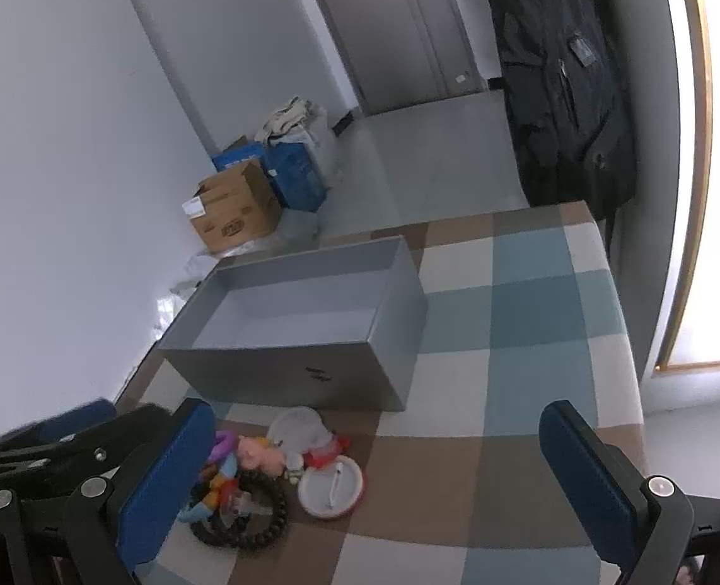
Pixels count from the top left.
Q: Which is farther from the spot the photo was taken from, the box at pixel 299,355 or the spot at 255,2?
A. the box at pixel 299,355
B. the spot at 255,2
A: B. the spot at 255,2
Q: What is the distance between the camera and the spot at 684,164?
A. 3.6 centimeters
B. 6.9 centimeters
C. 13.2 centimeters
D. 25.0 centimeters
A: D. 25.0 centimeters
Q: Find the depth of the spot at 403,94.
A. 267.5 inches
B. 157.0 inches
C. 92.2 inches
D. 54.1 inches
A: C. 92.2 inches
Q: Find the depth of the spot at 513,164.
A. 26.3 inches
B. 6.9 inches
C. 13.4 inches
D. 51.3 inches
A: D. 51.3 inches
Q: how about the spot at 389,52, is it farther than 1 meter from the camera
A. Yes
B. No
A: A. Yes
